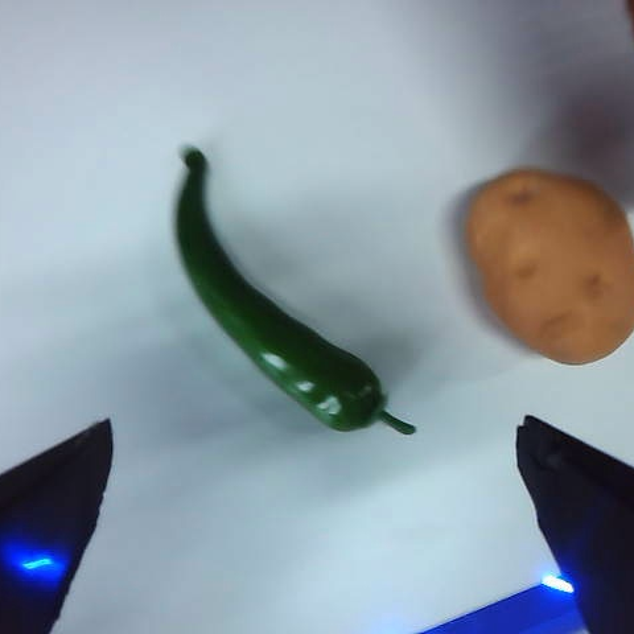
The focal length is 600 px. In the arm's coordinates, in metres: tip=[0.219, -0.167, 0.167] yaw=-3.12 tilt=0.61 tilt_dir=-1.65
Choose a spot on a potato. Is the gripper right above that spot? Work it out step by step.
Potato: at (555, 264)
Spot straight below the gripper: (298, 454)
Error right in the image ≈ 0.101 m
Error up in the image ≈ 0.072 m
Image right, in the arm's axes = (cos(yaw), sin(yaw)) = (cos(-3.12), sin(-3.12)) = (-1.000, -0.022)
Image up, in the arm's axes = (-sin(yaw), cos(yaw)) = (0.022, -1.000)
Move = error right * image right + error up * image up = 0.101 * (-1.000, -0.022) + 0.072 * (0.022, -1.000) = (-0.099, -0.074) m
Target = tip + move = (0.219, -0.167) + (-0.099, -0.074) = (0.120, -0.241) m
Length of the move = sqrt((-0.099)^2 + (-0.074)^2) = 0.124 m
Lined up (within 0.02 m)? 0.124 >= 0.02, so no
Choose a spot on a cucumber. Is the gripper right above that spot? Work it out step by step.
Cucumber: at (268, 315)
Spot straight below the gripper: (298, 454)
Error right in the image ≈ -0.013 m
Error up in the image ≈ 0.056 m
Image right, in the arm's axes = (cos(yaw), sin(yaw)) = (cos(-3.12), sin(-3.12)) = (-1.000, -0.022)
Image up, in the arm's axes = (-sin(yaw), cos(yaw)) = (0.022, -1.000)
Move = error right * image right + error up * image up = -0.013 * (-1.000, -0.022) + 0.056 * (0.022, -1.000) = (0.014, -0.056) m
Target = tip + move = (0.219, -0.167) + (0.014, -0.056) = (0.233, -0.223) m
Length of the move = sqrt(0.014^2 + (-0.056)^2) = 0.058 m
Lined up (within 0.02 m)? 0.058 >= 0.02, so no
